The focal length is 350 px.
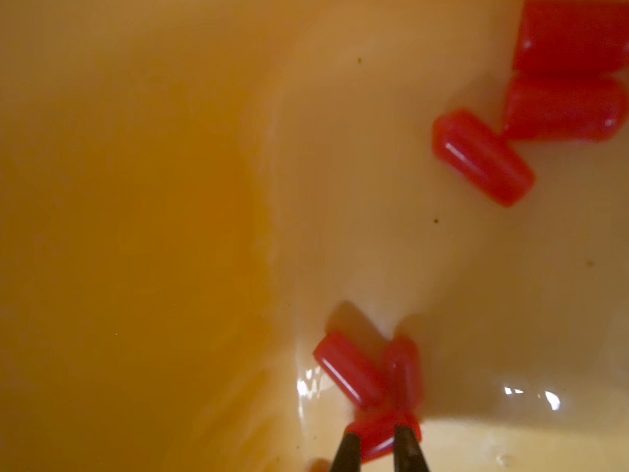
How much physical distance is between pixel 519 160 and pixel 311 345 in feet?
0.232

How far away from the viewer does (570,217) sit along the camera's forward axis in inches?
2.81

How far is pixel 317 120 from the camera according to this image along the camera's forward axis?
0.086 m

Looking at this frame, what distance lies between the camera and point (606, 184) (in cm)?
6.7

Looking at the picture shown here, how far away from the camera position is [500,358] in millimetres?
84

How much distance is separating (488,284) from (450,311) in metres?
0.012

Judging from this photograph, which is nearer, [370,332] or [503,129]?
[503,129]

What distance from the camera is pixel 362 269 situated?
0.303 ft

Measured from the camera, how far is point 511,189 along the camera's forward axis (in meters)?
0.069

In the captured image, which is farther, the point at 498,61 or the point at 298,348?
the point at 298,348

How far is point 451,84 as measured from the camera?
75 millimetres

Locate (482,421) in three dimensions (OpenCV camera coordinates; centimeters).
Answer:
(4.8, 5.0, 9.0)

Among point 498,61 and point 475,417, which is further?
point 475,417

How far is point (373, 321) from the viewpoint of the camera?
0.309ft

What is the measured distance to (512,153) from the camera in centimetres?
6.9

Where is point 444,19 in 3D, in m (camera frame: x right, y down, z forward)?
(0.028, -0.043, 0.072)

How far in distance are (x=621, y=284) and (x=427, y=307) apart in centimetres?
4.6

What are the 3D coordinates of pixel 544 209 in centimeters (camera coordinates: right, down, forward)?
(5.4, -0.6, 7.3)

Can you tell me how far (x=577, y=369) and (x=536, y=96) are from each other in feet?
0.211

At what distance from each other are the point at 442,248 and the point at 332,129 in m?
0.039

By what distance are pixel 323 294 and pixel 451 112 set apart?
5.4cm
